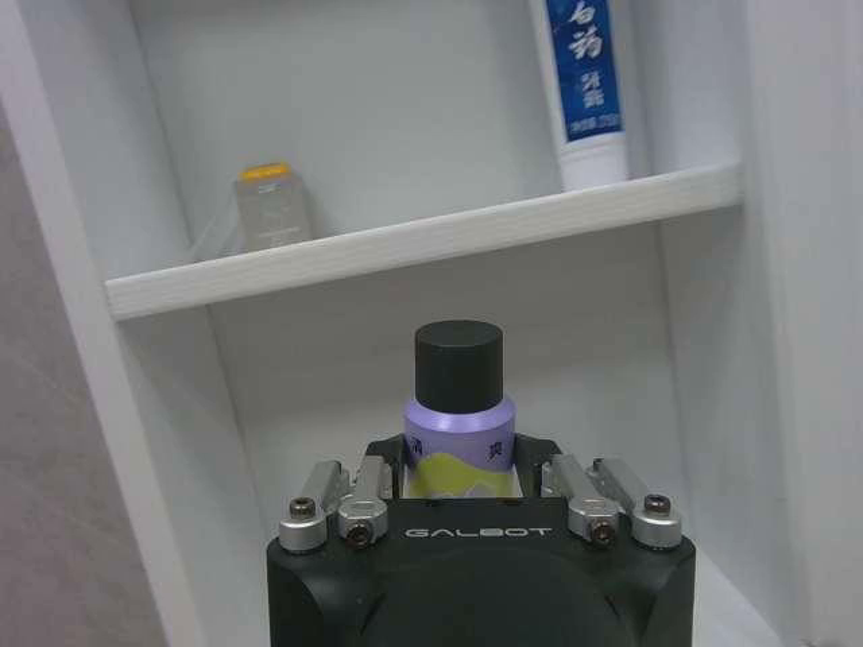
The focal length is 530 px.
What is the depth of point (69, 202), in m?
0.206
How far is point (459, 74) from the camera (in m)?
0.285
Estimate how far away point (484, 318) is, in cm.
31.2
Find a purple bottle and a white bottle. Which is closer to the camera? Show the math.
Purple bottle: at (460, 417), depth ~ 19.6 cm
White bottle: at (573, 27), depth ~ 23.8 cm
Comparison: 19.6 < 23.8
Answer: purple bottle
